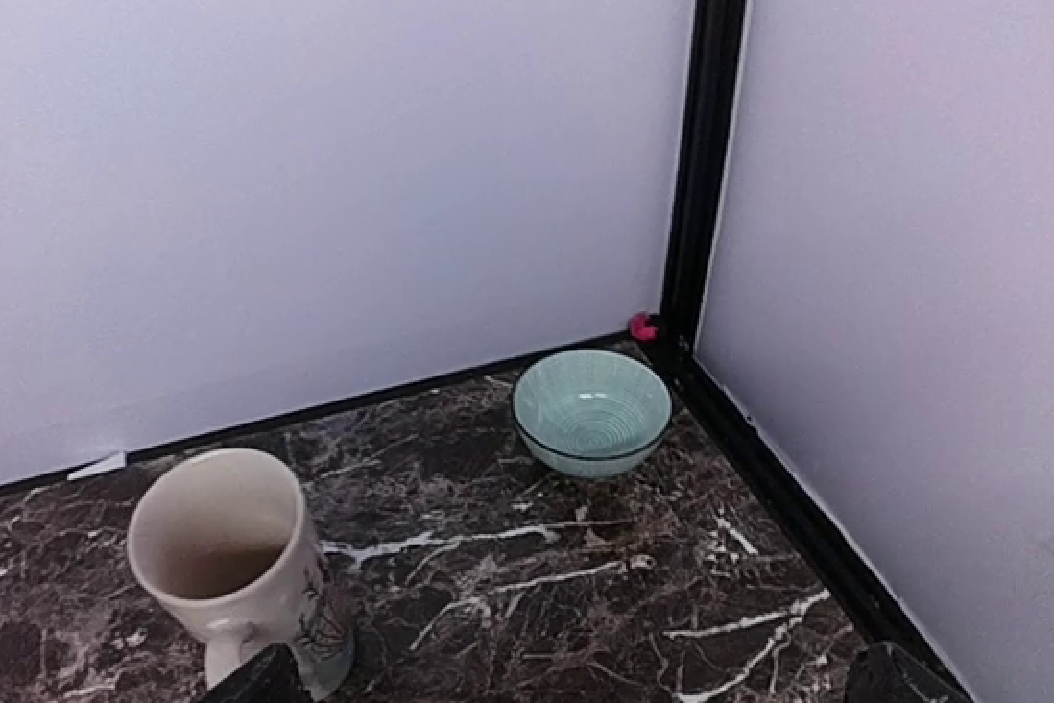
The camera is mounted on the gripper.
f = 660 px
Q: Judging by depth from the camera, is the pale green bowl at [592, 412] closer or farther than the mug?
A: farther
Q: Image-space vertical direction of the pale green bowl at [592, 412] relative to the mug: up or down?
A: up
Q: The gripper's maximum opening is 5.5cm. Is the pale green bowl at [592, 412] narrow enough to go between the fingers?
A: no
